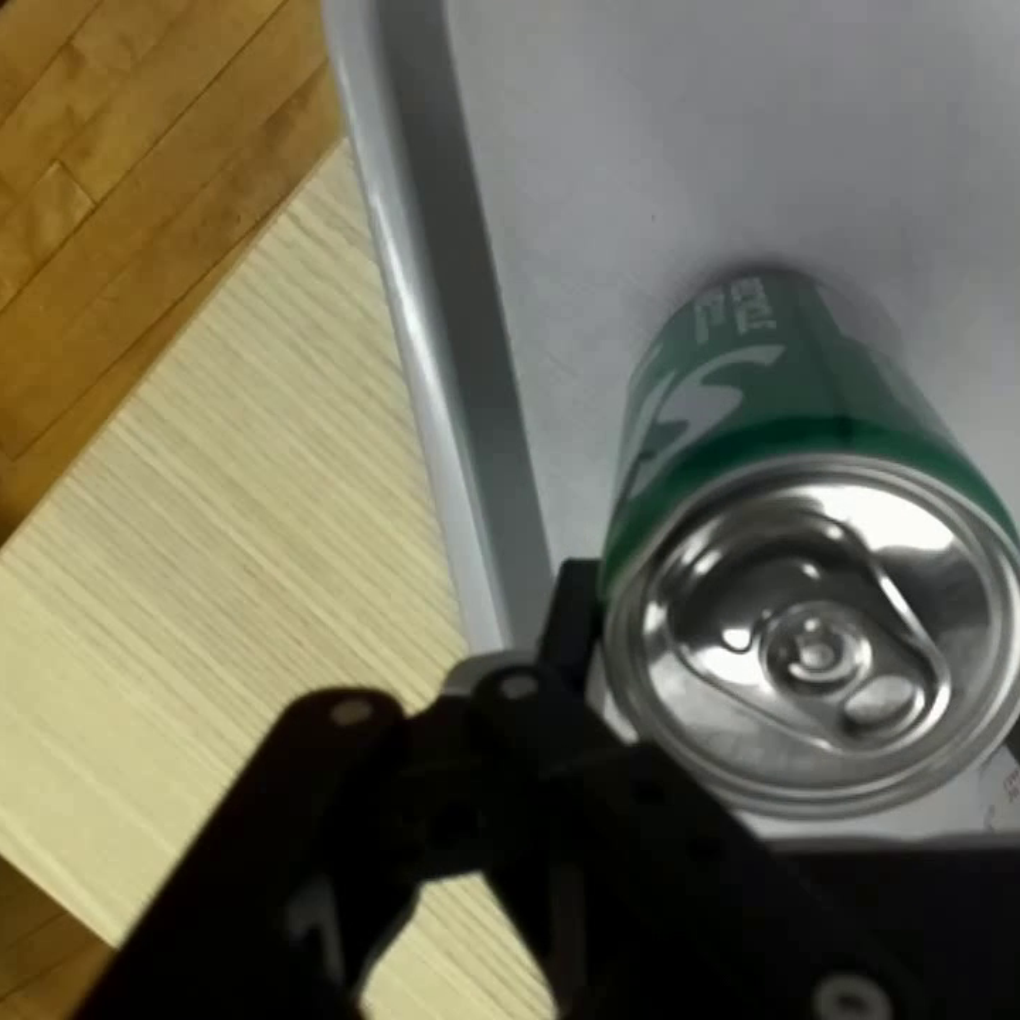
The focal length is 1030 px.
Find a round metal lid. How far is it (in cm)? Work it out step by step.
Location: (819, 642)
Endpoints: (677, 520), (986, 754)
Size in pixels = sqrt((986 - 677)^2 + (754 - 520)^2) = 388 px
Real size: about 5.2 cm
Depth = focal length * real size / size in pixels = 1030 * 5.2 / 388 = 13.8 cm
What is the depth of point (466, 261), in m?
0.223
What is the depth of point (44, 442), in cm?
119.6
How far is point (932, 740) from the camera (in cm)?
13.8
